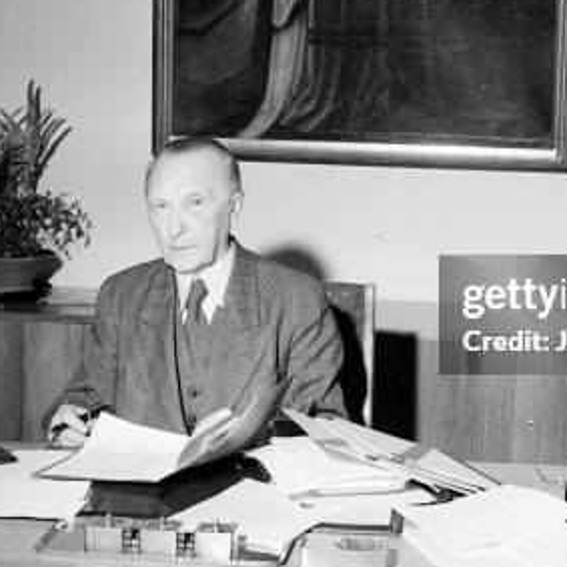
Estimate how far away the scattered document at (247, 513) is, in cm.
219.3
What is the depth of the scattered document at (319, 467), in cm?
232.6
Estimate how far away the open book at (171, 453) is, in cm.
235.4
